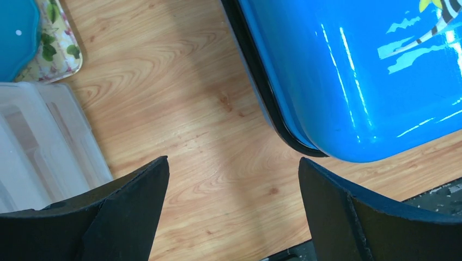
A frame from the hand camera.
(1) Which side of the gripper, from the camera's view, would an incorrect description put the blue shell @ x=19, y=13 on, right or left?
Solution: right
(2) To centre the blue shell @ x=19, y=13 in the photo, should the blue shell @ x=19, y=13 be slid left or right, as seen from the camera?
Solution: right
